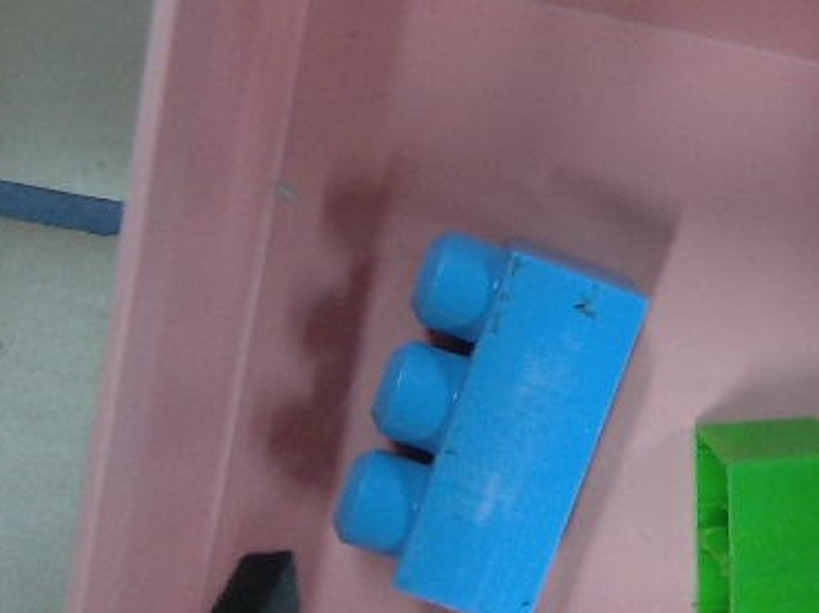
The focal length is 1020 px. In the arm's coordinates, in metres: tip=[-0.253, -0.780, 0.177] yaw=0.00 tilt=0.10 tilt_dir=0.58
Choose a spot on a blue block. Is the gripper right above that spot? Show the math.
Blue block: pixel (504, 420)
Going straight down, the gripper lands at: (551, 385)
Error right in the picture ≈ -0.013 m
Error up in the picture ≈ -0.009 m
Picture right, in the arm's axes = (cos(yaw), sin(yaw)) = (cos(0.00), sin(0.00)) = (1.000, 0.000)
Picture up, in the arm's axes = (-sin(yaw), cos(yaw)) = (0.000, 1.000)
Move = error right · picture right + error up · picture up = -0.013 · (1.000, 0.000) + (-0.009) · (0.000, 1.000) = (-0.013, -0.009) m
Target = tip + move = (-0.253, -0.780) + (-0.013, -0.009) = (-0.266, -0.789) m
Length of the move = √((-0.013)² + (-0.009)²) = 0.016 m
Lined up (within 0.02 m)? 0.016 < 0.02, so yes
